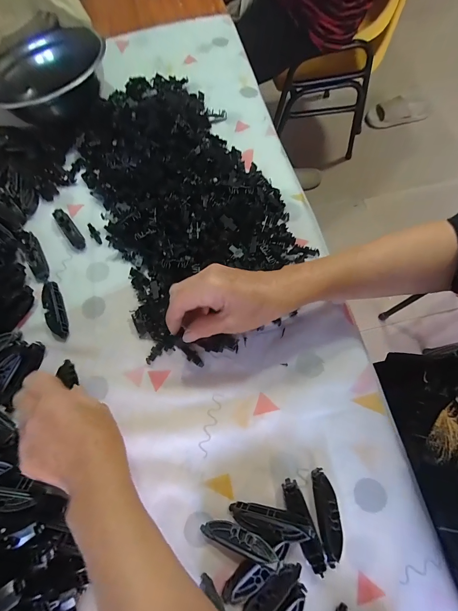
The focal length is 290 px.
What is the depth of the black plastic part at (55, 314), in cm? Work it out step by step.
Endpoints: (48, 281), (62, 340)
Physical size ≈ 8.0 cm
Apparent size = sqrt((62 - 48)^2 + (340 - 281)^2) = 61 px
Distance = focal length * physical size / apparent size = 290 * 8.0 / 61 = 38.0 cm
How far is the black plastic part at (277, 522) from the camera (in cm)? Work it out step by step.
Endpoints: (229, 511), (314, 532)
Physical size ≈ 8.6 cm
Apparent size = sqrt((314 - 229)^2 + (532 - 511)^2) = 88 px
Distance = focal length * physical size / apparent size = 290 * 8.6 / 88 = 28.3 cm
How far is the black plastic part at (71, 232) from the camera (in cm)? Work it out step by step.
Endpoints: (55, 209), (83, 250)
Physical size ≈ 7.2 cm
Apparent size = sqrt((83 - 55)^2 + (250 - 209)^2) = 50 px
Distance = focal length * physical size / apparent size = 290 * 7.2 / 50 = 41.8 cm
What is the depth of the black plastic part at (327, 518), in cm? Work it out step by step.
Endpoints: (317, 468), (335, 567)
Physical size ≈ 10.2 cm
Apparent size = sqrt((335 - 317)^2 + (567 - 468)^2) = 101 px
Distance = focal length * physical size / apparent size = 290 * 10.2 / 101 = 29.3 cm
